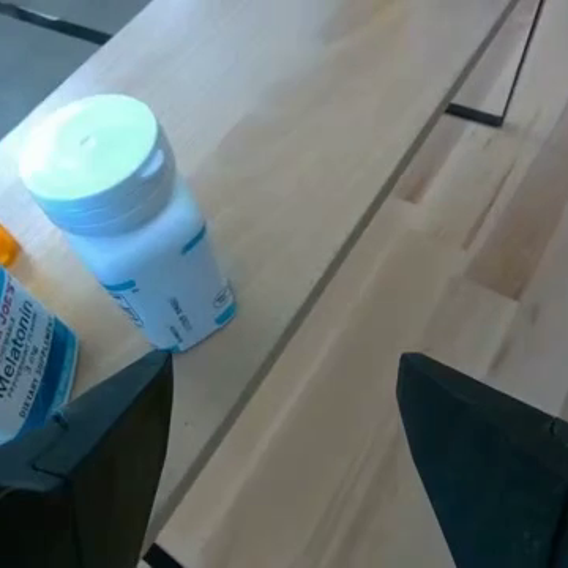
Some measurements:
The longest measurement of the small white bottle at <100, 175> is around 3.4 inches.
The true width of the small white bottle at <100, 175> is 1.4 inches.
